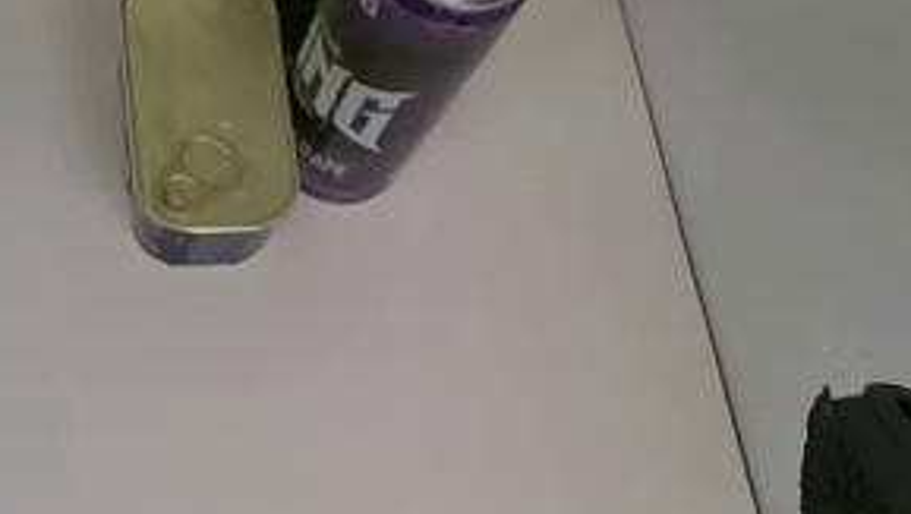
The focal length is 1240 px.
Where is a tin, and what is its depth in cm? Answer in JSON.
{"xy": [212, 111], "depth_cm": 43.4}
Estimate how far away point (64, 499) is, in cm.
42.8
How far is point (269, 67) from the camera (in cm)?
44.3
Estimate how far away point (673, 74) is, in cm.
53.9
